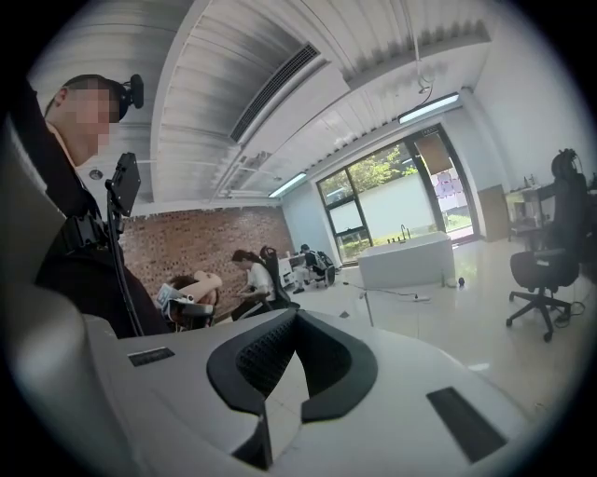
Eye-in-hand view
<question>Compared with the spot at column 245, row 133, is the spot at column 197, row 242 farther from the camera? True or false?</question>
<answer>true</answer>
<question>Which lies at the greater depth: the spot at column 401, row 293 or the spot at column 195, row 183?</question>
<answer>The spot at column 195, row 183 is the more distant one.</answer>
<question>which one closer to camera, the spot at column 275, row 238 or the spot at column 416, row 192?</question>
<answer>The closer one is the spot at column 416, row 192.</answer>
<question>Where along the depth axis is the spot at column 267, row 176, counting from the camera, in m? No need to be exact.</question>
<answer>Estimated at 5.4 m.</answer>
<question>I'm wondering how far the spot at column 195, row 183 is from the spot at column 267, row 176. Measure in m. No need to be exact.</question>
<answer>Close to 2.7 m.</answer>
